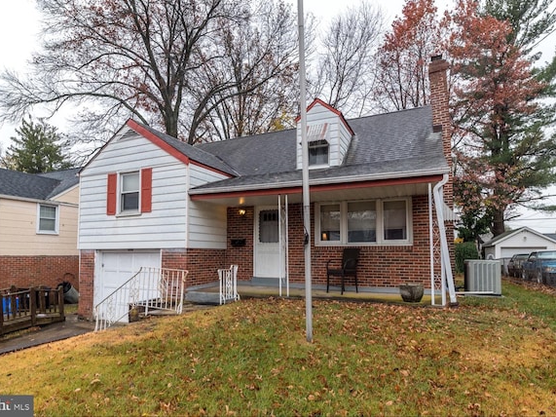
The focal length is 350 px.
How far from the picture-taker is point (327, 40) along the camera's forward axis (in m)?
24.3

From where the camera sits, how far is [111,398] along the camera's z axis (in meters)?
3.73

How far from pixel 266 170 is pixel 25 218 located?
427 inches

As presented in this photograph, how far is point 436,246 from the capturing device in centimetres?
843

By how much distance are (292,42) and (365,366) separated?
21098 mm

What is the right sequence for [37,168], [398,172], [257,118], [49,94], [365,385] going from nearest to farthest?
[365,385] → [398,172] → [49,94] → [257,118] → [37,168]

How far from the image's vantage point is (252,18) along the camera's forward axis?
2001 centimetres

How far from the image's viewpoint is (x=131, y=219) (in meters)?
10.2

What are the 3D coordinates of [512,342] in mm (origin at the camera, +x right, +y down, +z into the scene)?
(3424, 1953, 5039)

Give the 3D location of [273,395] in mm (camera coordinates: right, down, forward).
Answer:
(-51, 1992, 3687)

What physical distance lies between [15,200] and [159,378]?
13.7m

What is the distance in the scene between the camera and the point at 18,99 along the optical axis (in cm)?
1711

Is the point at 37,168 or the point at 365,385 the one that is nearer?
the point at 365,385

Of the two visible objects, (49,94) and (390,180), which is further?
(49,94)

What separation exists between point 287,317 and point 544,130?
2090 cm

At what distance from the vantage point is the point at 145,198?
32.9 feet

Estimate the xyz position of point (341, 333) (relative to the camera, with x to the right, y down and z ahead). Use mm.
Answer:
(983, 1939, 5353)

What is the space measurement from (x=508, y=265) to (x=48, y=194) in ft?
79.9

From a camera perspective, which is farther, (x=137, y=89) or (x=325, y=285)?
(x=137, y=89)

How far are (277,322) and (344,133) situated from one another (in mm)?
6248

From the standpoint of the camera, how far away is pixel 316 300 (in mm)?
7907

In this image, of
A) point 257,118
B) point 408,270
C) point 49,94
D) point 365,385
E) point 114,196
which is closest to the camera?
point 365,385

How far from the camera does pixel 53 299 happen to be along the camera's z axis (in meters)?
11.1
